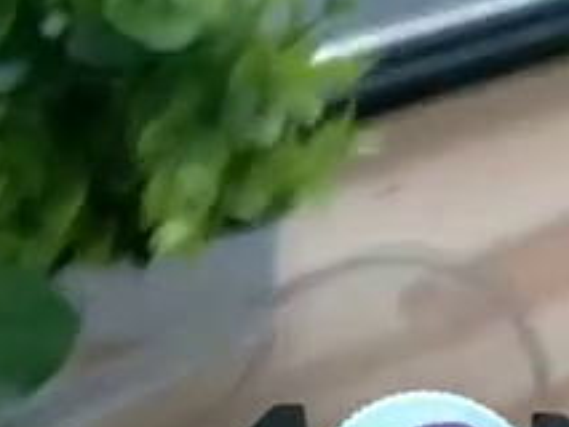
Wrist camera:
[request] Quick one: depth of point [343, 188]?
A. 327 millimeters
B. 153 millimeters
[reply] A.
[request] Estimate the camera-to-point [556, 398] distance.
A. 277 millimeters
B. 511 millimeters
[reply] A.
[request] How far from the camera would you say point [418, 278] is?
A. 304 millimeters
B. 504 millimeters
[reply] A.
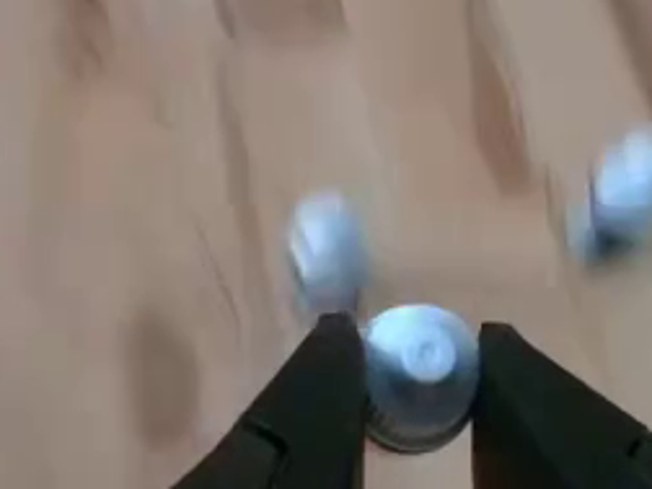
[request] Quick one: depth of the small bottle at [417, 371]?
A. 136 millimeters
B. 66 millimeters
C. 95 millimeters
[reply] C.
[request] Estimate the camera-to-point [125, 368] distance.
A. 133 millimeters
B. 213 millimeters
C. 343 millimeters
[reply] B.
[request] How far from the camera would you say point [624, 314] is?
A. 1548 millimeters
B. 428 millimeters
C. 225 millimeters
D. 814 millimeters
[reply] C.
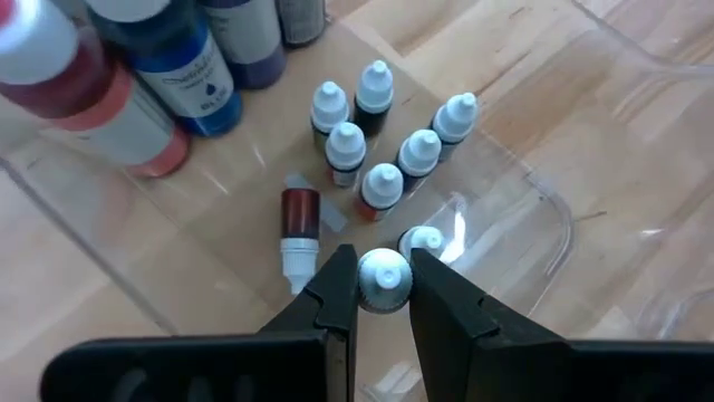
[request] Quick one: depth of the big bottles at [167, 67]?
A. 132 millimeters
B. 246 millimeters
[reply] A.
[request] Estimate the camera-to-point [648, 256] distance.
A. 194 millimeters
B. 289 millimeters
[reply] A.
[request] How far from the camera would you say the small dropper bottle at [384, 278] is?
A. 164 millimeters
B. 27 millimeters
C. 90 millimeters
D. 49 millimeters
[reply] C.
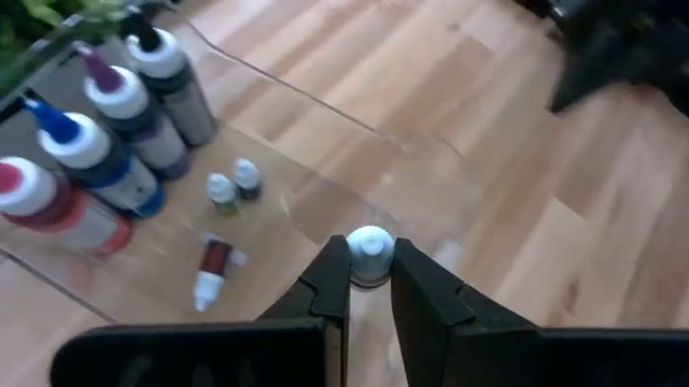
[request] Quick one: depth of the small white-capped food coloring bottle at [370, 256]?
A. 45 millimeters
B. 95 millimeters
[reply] B.
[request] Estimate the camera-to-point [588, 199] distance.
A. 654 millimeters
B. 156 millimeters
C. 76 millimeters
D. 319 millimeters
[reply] D.
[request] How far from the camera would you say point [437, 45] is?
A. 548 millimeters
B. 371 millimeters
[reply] B.
